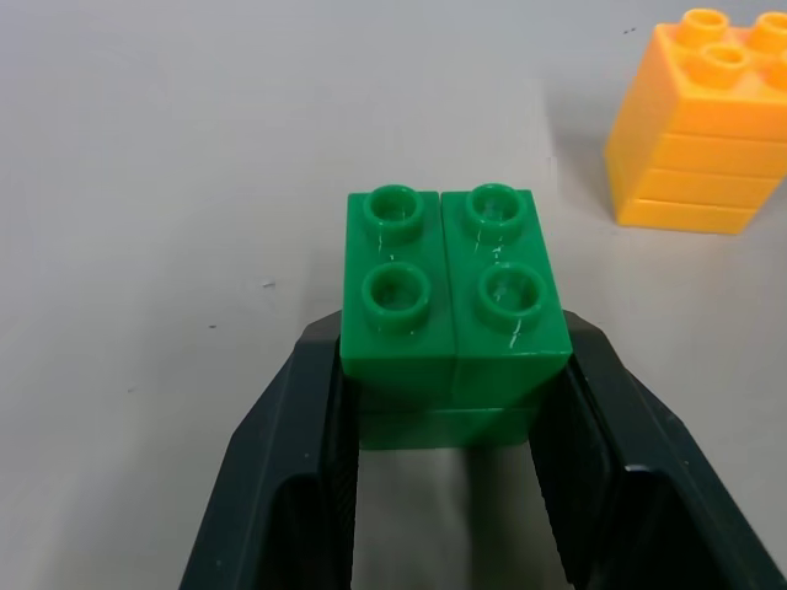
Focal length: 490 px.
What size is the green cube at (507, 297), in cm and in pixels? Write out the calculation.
Real size: about 3.7 cm
Endpoints: (501, 186), (513, 406)
Size in the image = sqrt((513 - 501)^2 + (406 - 186)^2) = 220 px
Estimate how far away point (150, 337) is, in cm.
10.8
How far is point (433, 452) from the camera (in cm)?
8.9
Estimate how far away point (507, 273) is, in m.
0.07
